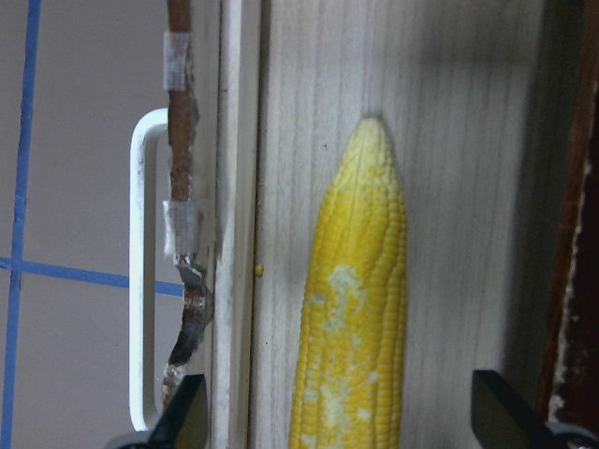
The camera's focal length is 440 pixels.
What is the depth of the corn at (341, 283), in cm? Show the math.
True span: about 4.5 cm
Endpoints: (306, 281), (406, 289)
Apparent span = sqrt((406 - 306)^2 + (289 - 281)^2) = 100 px
Depth = focal length * true span / apparent span = 440 * 4.5 / 100 = 19.8 cm
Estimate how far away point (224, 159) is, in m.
0.183
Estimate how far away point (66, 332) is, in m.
0.389
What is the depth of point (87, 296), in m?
0.382
